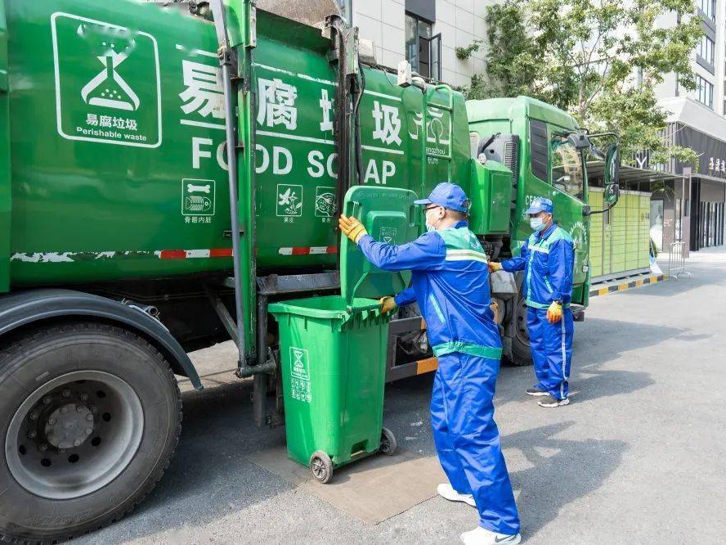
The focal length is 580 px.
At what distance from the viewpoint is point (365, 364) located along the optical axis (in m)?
3.49

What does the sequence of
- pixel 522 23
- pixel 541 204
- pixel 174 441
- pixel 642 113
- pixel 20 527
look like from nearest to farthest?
pixel 20 527 → pixel 174 441 → pixel 541 204 → pixel 642 113 → pixel 522 23

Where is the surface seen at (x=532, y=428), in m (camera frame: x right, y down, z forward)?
(1.30, 1.19, 4.42)

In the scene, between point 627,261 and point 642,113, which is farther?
point 627,261

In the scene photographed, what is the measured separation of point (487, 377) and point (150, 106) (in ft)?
7.54

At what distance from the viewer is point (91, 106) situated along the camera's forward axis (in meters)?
2.97

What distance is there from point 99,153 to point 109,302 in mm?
779

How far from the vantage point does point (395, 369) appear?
4.36 meters

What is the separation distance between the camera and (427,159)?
480 centimetres

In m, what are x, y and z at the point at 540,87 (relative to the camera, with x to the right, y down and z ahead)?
(4.38, -4.56, 14.21)

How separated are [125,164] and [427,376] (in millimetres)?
3785

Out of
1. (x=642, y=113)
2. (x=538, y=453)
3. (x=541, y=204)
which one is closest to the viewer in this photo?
(x=538, y=453)

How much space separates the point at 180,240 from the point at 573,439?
3052mm

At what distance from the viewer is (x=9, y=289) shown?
9.12ft

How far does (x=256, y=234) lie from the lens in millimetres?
3622

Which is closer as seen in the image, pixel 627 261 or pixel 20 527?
pixel 20 527

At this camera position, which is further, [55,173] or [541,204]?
[541,204]

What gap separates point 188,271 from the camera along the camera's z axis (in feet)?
11.4

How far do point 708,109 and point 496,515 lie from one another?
1266 inches

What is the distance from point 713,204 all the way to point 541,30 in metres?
24.4

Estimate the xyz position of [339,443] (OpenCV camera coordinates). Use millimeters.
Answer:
(-136, 1002, 3408)

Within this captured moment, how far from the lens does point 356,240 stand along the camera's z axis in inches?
124

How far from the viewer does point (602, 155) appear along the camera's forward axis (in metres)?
6.92
